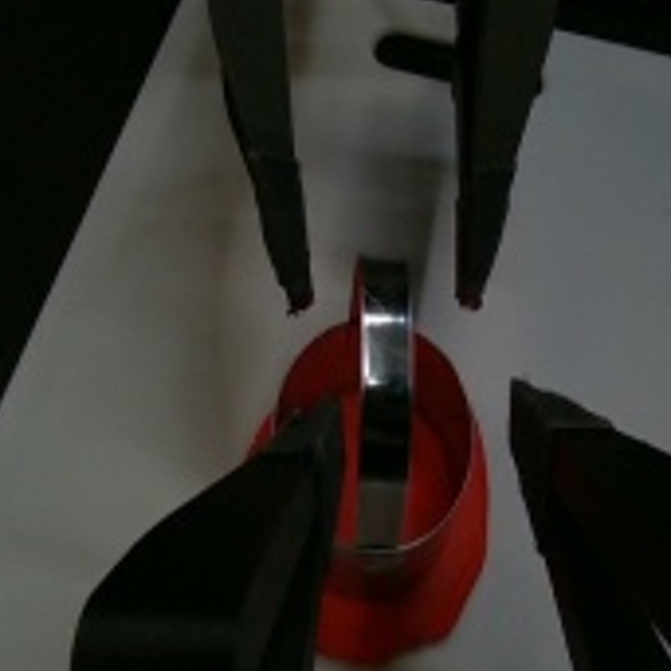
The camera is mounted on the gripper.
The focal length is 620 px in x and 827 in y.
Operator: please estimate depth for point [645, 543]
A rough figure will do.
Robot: 3 in
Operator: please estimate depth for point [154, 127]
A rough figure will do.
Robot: 12 in
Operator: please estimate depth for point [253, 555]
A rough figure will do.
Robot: 3 in
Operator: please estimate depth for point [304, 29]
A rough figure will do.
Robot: 13 in
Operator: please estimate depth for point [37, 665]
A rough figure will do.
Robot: 8 in
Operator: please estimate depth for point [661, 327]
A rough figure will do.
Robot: 9 in
